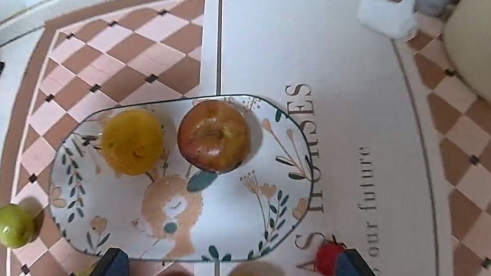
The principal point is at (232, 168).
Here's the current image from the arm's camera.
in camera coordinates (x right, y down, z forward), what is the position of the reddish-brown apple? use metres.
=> (-0.014, -0.031, 0.237)
